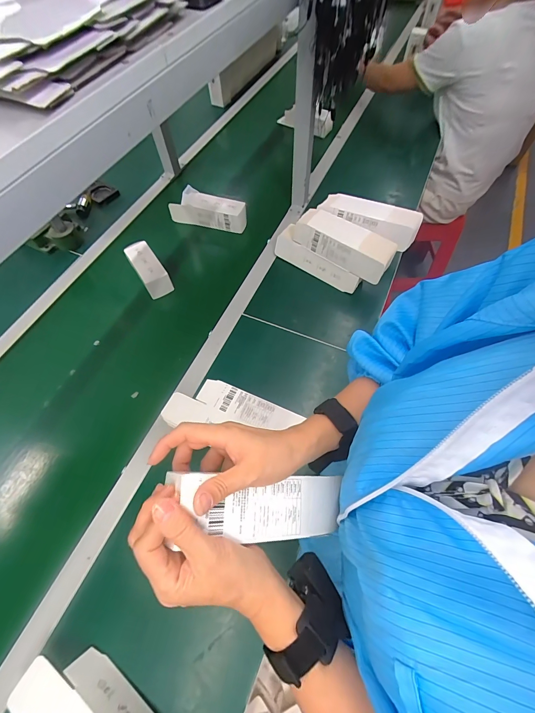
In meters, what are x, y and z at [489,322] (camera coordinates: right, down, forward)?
(0.137, -0.021, 0.191)

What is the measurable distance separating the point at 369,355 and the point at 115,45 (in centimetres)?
41.1

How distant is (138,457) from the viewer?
58.4 cm

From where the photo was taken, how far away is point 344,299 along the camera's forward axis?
2.494ft

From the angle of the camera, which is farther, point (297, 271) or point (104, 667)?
point (297, 271)

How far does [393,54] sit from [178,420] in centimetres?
206.5

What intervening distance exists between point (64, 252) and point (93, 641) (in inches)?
34.49

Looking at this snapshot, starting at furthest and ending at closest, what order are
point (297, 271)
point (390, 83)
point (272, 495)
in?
point (390, 83) → point (297, 271) → point (272, 495)

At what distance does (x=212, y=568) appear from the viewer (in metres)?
0.235

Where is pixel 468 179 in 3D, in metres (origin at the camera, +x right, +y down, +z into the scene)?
(0.759, -0.668, 1.166)

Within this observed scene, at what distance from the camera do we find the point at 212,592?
0.237 meters

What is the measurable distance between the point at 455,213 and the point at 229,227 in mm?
1011

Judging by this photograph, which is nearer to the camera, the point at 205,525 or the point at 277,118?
the point at 205,525

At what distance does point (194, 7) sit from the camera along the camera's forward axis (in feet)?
1.290

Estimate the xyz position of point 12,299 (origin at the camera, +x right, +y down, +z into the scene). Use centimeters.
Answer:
(-69.4, -15.7, 84.2)

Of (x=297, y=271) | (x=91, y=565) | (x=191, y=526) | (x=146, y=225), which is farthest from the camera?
(x=146, y=225)

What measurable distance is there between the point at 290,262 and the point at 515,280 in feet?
2.105

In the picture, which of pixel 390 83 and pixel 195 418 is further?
pixel 390 83

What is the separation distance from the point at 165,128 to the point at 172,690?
3.982 feet

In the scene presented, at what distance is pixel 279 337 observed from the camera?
2.327ft

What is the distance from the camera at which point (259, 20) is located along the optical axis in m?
0.598

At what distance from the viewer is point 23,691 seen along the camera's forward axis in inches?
15.69

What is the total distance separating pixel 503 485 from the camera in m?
0.167
